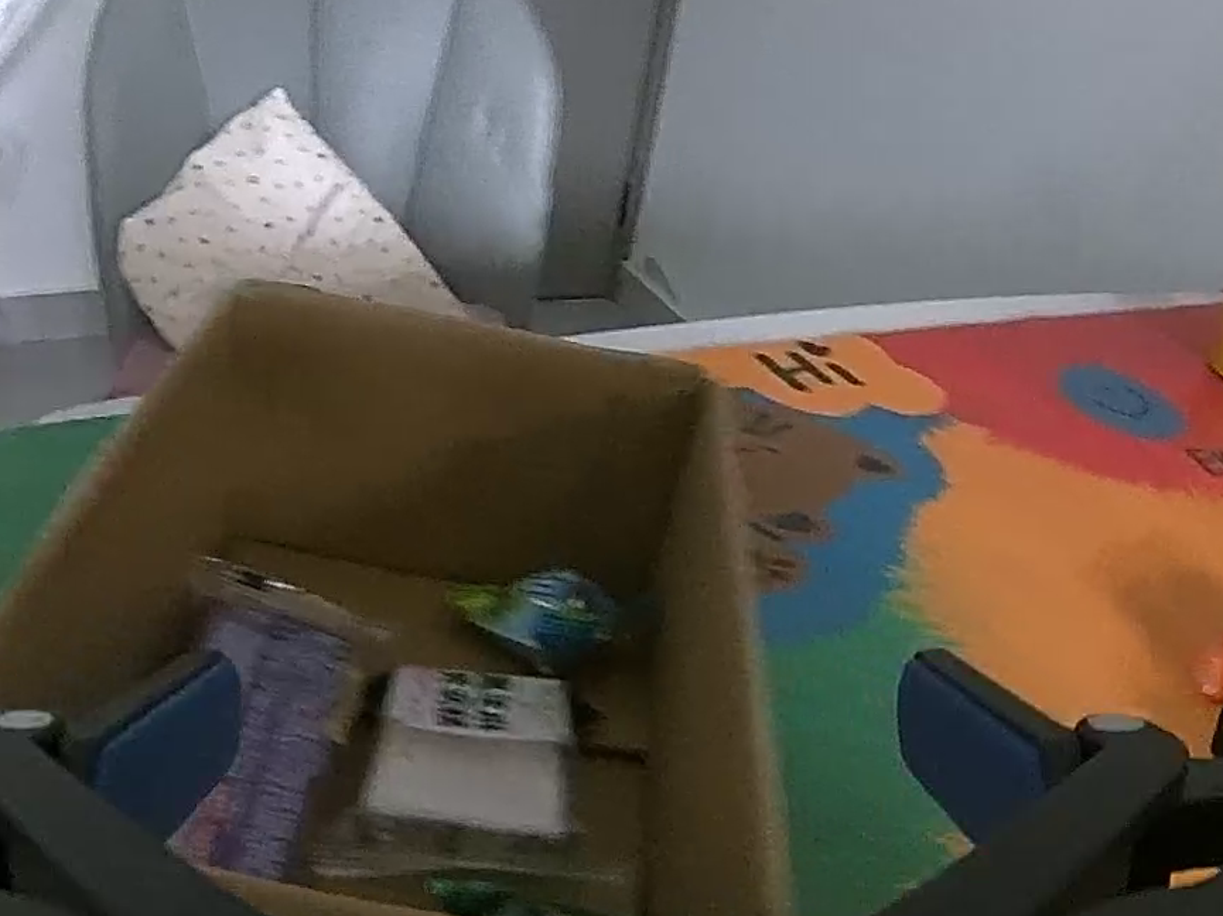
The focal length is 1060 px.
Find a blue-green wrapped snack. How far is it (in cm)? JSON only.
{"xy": [547, 611], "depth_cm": 31.2}
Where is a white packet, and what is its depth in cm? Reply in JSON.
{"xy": [464, 744], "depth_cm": 26.4}
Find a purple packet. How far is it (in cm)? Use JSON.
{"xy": [280, 737], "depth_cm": 25.2}
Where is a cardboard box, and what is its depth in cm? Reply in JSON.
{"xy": [440, 454], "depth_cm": 33.3}
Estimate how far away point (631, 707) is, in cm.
31.5
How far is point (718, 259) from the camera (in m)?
1.99
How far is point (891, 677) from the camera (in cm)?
36.1
